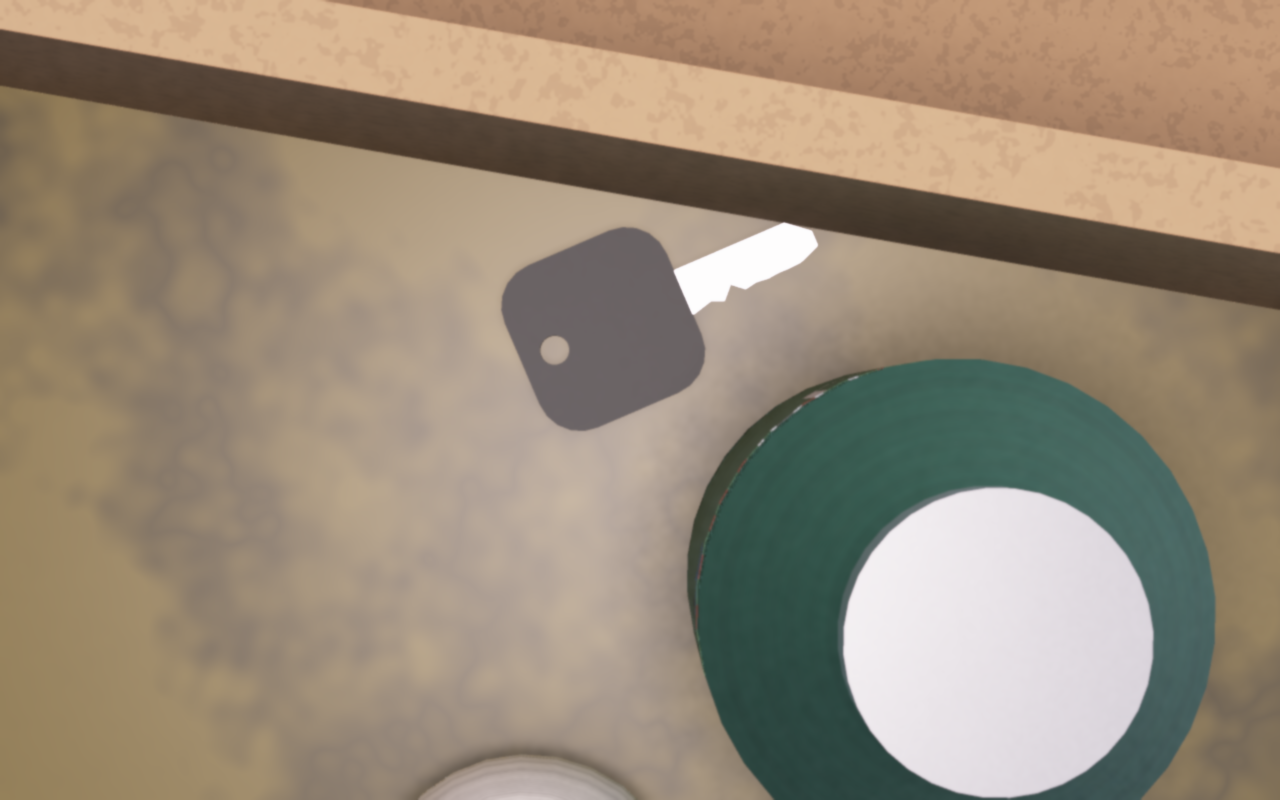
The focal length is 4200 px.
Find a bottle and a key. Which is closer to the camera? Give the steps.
Bottle: at (950, 592), depth: about 40.7 cm
Key: at (627, 317), depth: about 57.7 cm
Compare the depths: 40.7 < 57.7
Answer: bottle
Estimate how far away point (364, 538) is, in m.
0.580
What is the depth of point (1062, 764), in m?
0.406
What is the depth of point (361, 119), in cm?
51.1
